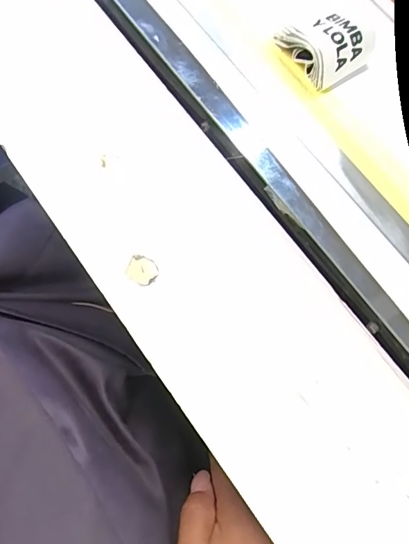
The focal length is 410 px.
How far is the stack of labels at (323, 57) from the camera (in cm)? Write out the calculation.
Edges: (294, 71), (367, 24)
Real size ~ 5.4 cm
Size in the image = sqrt((367 - 294)**2 + (71 - 24)**2) = 87 px
Depth = focal length * real size / size in the image = 410 * 5.4 / 87 = 25.4 cm
